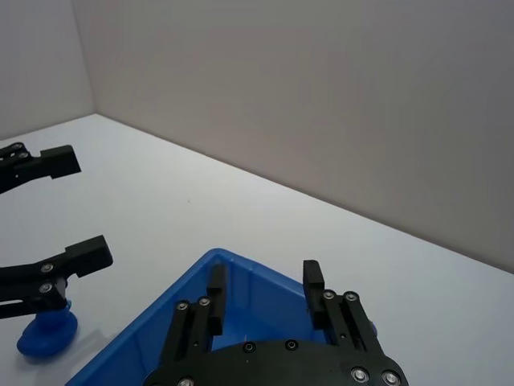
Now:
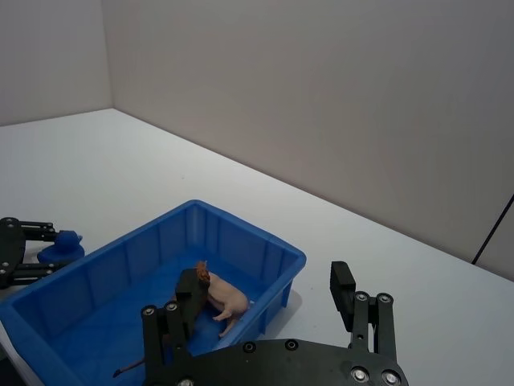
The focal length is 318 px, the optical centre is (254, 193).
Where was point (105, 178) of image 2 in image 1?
[97, 211]
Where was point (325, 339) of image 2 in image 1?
out of view
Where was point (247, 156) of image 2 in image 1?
[260, 166]
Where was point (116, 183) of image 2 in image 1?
[110, 216]
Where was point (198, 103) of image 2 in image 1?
[197, 106]
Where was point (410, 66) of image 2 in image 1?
[476, 53]
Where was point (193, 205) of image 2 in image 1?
[214, 257]
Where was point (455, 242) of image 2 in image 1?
out of view
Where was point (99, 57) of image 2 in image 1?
[73, 57]
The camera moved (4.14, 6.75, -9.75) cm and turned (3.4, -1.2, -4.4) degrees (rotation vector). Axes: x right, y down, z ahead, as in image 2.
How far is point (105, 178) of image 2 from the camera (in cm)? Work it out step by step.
In image 1: (97, 211)
Lens distortion: small
Without the rotation = (97, 211) rotated by (-3.4, 1.2, 4.4) degrees = (103, 218)
Parallax in y = 218 - 178 = 40 px
Pixels from centre = 218 - 193 = 25 px
Depth = (focal length · move down - pixels from centre · move ahead) / parallax = (318 · 6.75 - 25 · (-9.75)) / 40 = (2146.5 - (-243.75)) / 40 = 2390.25 / 40 = 59.8 cm
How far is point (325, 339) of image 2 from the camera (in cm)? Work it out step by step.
In image 1: out of view, so can't triangulate
Depth by eye ≈ 35.2 cm
